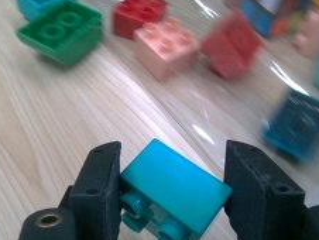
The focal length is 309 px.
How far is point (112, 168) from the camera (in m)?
0.085
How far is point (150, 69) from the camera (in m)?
0.207
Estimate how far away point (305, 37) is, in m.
0.226
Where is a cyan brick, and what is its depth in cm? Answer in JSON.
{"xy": [174, 186], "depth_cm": 9.1}
